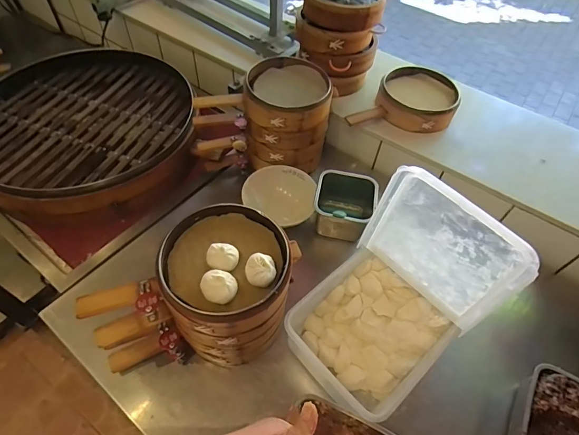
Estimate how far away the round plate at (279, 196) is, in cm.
75.6
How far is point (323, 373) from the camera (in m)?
0.548
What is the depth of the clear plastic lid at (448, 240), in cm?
51.2
